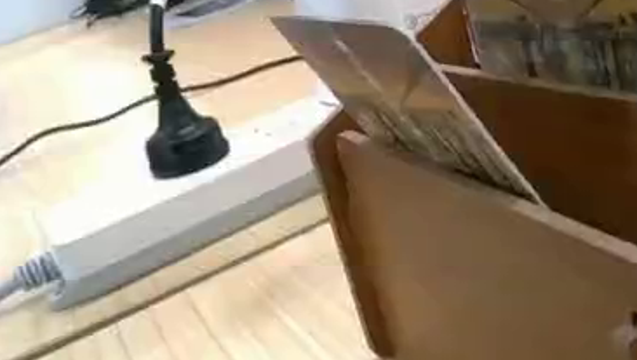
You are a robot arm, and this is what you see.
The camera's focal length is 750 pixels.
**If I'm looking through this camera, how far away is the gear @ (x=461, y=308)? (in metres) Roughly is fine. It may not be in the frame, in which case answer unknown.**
unknown

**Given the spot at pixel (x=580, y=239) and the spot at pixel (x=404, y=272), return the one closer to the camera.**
I'd say the spot at pixel (x=580, y=239).

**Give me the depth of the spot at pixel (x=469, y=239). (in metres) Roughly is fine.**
It's roughly 0.14 metres from the lens.

